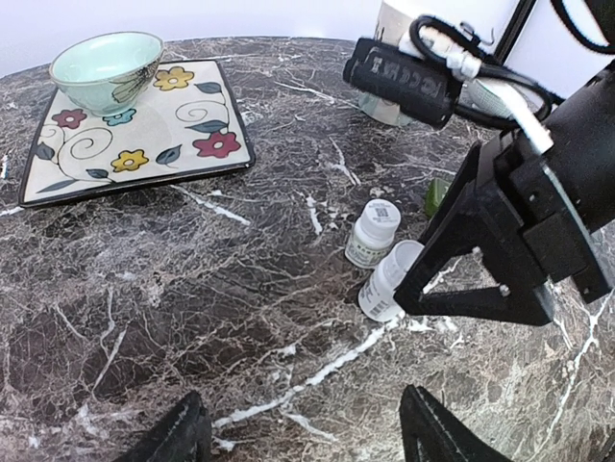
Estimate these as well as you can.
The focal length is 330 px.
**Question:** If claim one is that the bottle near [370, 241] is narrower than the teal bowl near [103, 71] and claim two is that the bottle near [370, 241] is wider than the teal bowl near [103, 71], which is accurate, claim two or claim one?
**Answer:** Claim one.

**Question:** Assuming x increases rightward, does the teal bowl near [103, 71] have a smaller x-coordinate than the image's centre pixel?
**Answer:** Yes.

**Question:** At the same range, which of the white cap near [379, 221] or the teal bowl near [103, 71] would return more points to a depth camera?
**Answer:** The teal bowl.

